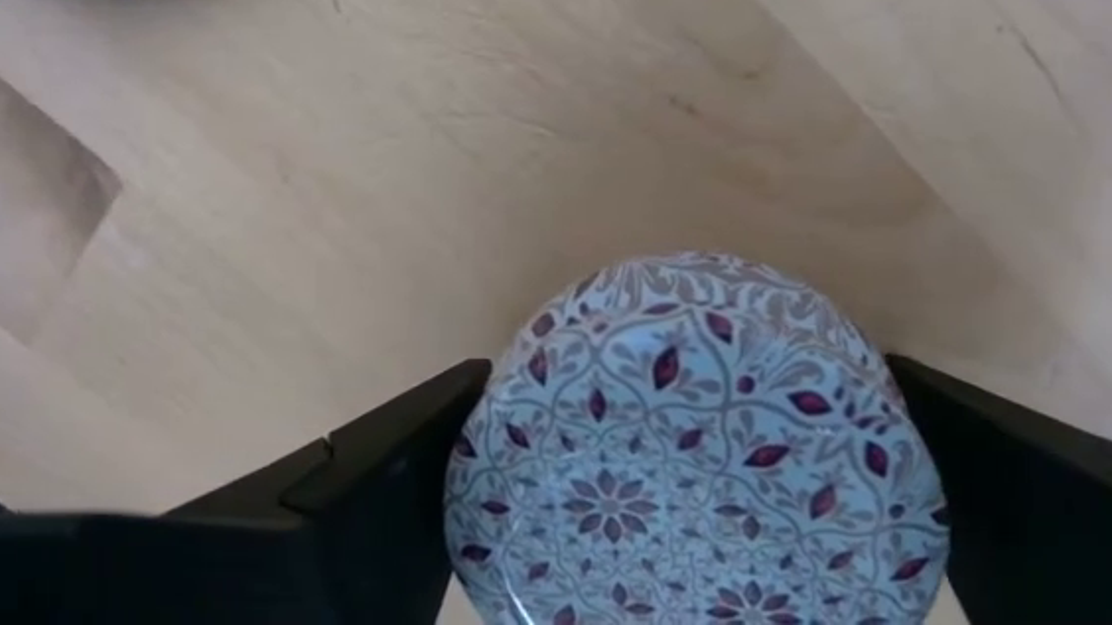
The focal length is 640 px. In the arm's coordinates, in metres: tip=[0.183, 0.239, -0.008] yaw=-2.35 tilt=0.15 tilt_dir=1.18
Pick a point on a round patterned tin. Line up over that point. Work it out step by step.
Round patterned tin: pixel (696, 448)
Where the gripper would land: (681, 384)
Gap right in the image ≈ 0.003 m
Gap up in the image ≈ 0.013 m, ignoring height (the point only appears below the landing spot because of the viewpoint)
Image right, in the arm's axes = (cos(yaw), sin(yaw)) = (cos(-2.35), sin(-2.35)) = (-0.703, -0.711)
Image up, in the arm's axes = (-sin(yaw), cos(yaw)) = (0.711, -0.703)
Move = gap right × image right + gap up × image up = 0.003 × (-0.703, -0.711) + 0.013 × (0.711, -0.703) = (0.007, -0.011) m
Goal = tip + move = (0.183, 0.239) + (0.007, -0.011) = (0.190, 0.228) m
Distance to move = √(0.007² + (-0.011)²) = 0.013 m
Lined up before moving (within 0.02 m)? 0.013 < 0.02, so yes
